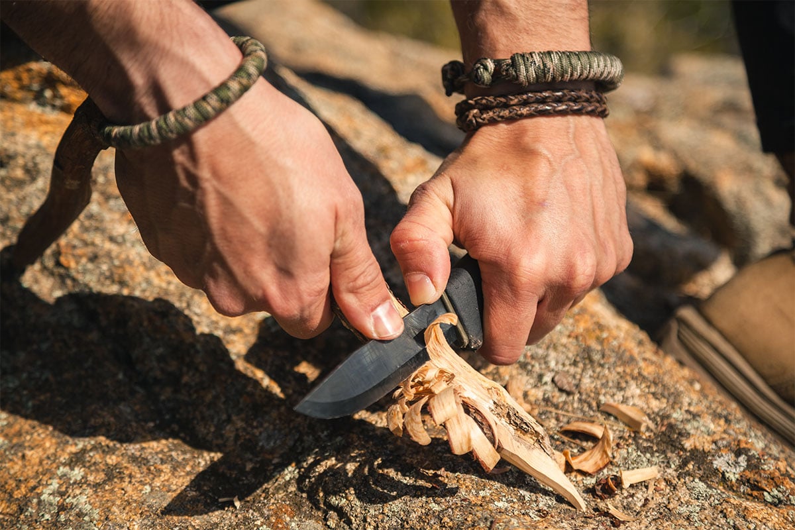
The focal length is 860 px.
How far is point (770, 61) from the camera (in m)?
0.54
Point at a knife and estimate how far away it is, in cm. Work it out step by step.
Position in the image: (401, 350)
Edges: (307, 415), (479, 289)
Span in pixels = sqrt((479 - 307)^2 + (415 - 289)^2) = 213 px
Actual span: about 9.1 cm
Distance = focal length * actual span / span in pixels = 860 * 9.1 / 213 = 36.7 cm
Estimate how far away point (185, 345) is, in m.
0.47
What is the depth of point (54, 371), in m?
0.46
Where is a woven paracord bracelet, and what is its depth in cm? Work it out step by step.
Position in the image: (537, 71)
Edges: (442, 74), (621, 66)
Span in pixels = sqrt((621 - 442)^2 + (74 - 66)^2) = 179 px
Actual span: about 8.6 cm
Distance = focal length * actual span / span in pixels = 860 * 8.6 / 179 = 41.3 cm
